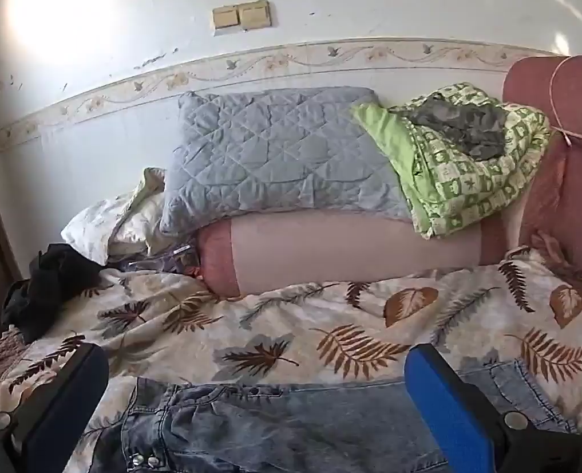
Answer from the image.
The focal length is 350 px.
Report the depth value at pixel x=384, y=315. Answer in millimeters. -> 688 mm
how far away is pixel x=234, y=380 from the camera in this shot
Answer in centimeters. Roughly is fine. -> 55 cm
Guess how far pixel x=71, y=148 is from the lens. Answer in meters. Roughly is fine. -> 1.02 m
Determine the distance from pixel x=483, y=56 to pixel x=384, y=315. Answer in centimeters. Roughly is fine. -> 90 cm
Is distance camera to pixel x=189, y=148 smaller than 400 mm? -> No
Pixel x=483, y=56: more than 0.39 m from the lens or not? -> Yes
